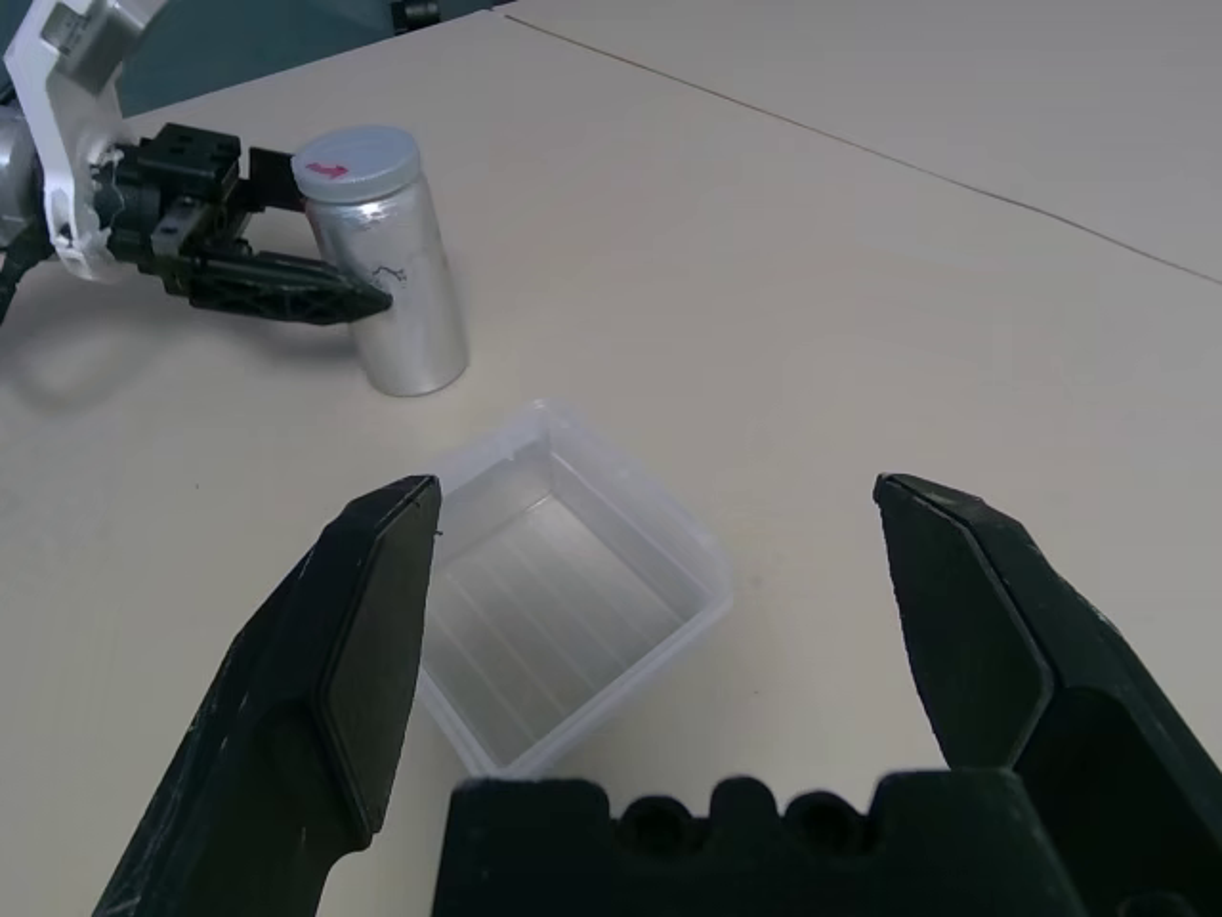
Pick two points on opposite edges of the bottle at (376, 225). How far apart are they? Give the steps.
Actual size: about 12.5 cm
Edges: (346, 130), (429, 392)
Size in pixels = sqrt((429 - 346)^2 + (392 - 130)^2) = 275 px
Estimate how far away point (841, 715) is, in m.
0.252
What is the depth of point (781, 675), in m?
0.263
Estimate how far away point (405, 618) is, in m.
0.107
